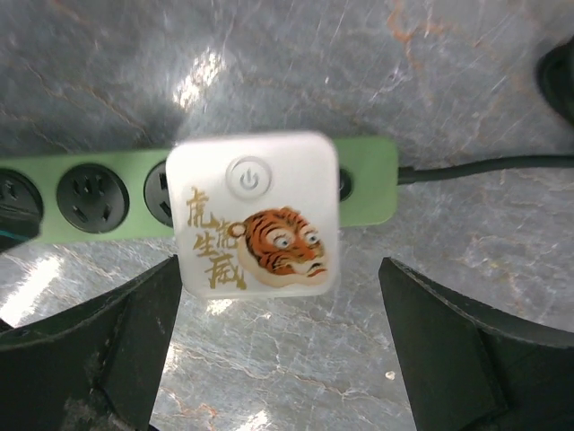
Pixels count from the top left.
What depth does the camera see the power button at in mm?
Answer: Roughly 114 millimeters.
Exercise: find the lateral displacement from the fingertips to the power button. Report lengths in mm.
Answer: Something like 10 millimeters left.
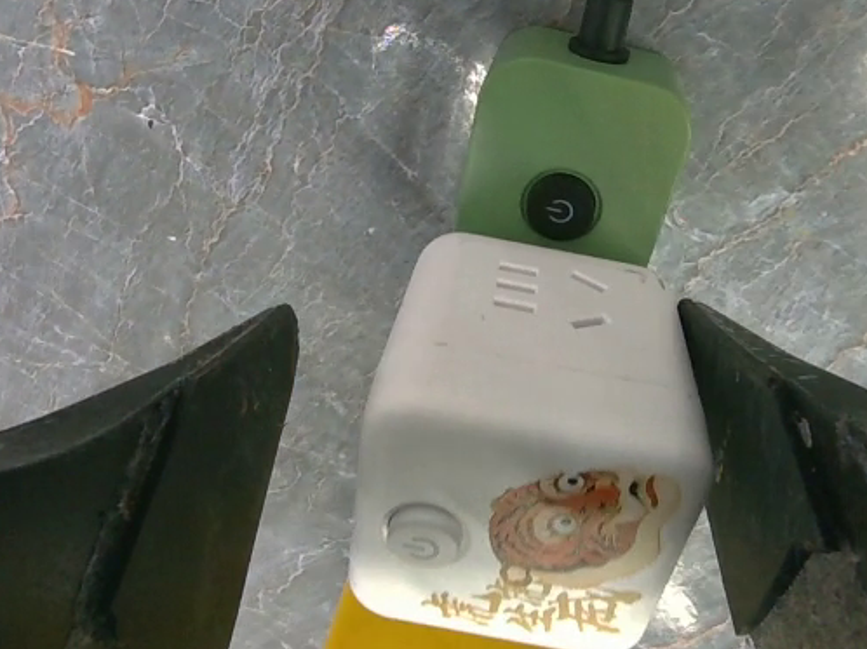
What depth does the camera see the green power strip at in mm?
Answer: Roughly 142 millimeters.
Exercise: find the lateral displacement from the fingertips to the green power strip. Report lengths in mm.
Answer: Something like 19 millimeters right.
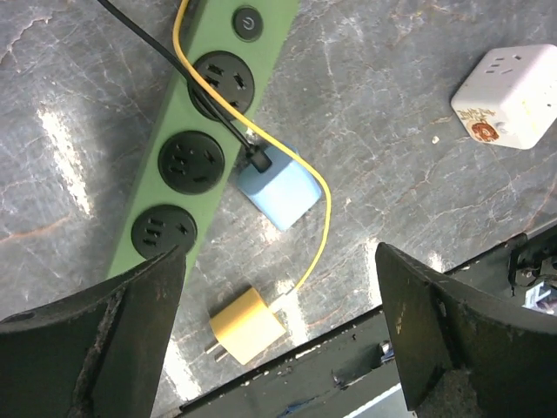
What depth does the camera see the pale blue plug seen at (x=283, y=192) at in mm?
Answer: Roughly 215 millimeters.
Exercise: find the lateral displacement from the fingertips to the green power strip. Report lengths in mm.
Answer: Something like 35 millimeters left.
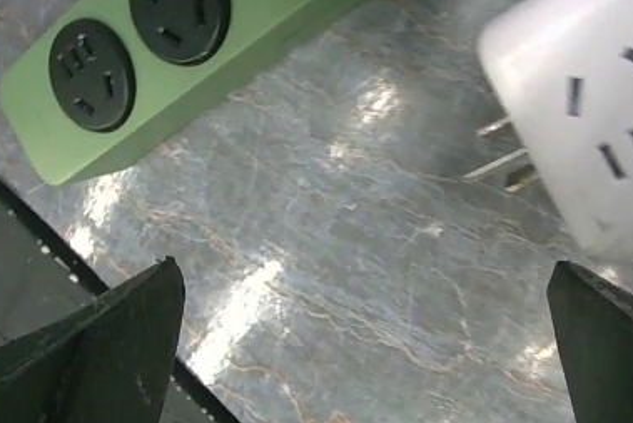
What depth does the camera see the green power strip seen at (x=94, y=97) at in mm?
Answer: Roughly 212 millimeters.
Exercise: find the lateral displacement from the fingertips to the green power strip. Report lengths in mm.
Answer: Something like 89 millimeters left.
